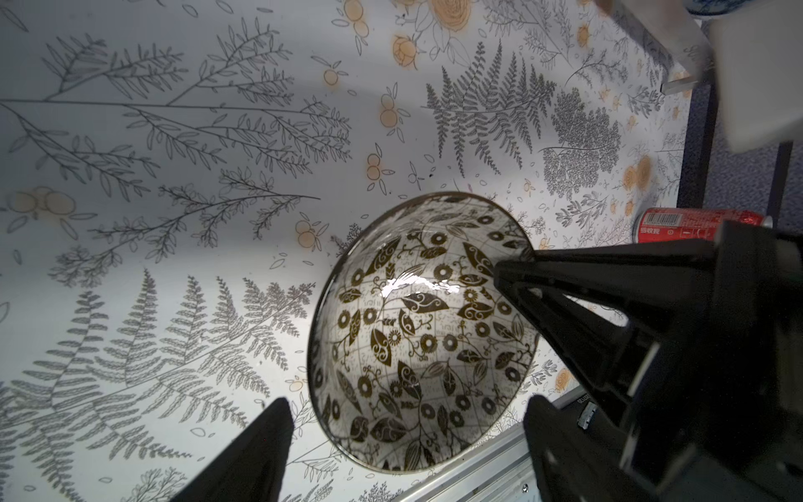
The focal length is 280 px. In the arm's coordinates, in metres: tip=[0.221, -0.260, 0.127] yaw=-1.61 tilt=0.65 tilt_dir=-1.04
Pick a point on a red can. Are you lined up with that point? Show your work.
Red can: at (695, 224)
Spot straight below the gripper: (316, 310)
Offset right in the image ~ 0.439 m
Offset up in the image ~ 0.042 m
Image right, in the arm's axes = (cos(yaw), sin(yaw)) = (cos(-1.61), sin(-1.61)) = (-0.039, -0.999)
Image up, in the arm's axes = (-sin(yaw), cos(yaw)) = (0.999, -0.039)
Move = offset right * image right + offset up * image up = 0.439 * (-0.039, -0.999) + 0.042 * (0.999, -0.039) = (0.025, -0.440) m
New position = tip + move = (0.221, -0.260) + (0.025, -0.440) = (0.246, -0.700) m
Distance to move = sqrt(0.025**2 + (-0.440)**2) = 0.441 m
Lined up (within 0.02 m)? 0.441 >= 0.02, so no
